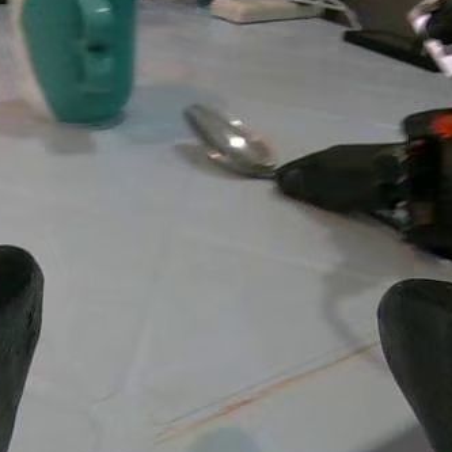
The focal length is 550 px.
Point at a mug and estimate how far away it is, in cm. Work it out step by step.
Location: (76, 35)
Endpoints: (13, 33), (135, 39)
Size in the image = √((135 - 13)² + (39 - 33)²) = 122 px
Actual size ≈ 7.6 cm
Distance from the camera = focal length × actual size / size in the image = 550 × 7.6 / 122 = 34.3 cm
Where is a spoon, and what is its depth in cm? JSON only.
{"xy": [231, 143], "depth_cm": 33.8}
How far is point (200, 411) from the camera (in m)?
0.178
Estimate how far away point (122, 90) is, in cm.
35.8
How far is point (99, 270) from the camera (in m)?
0.238
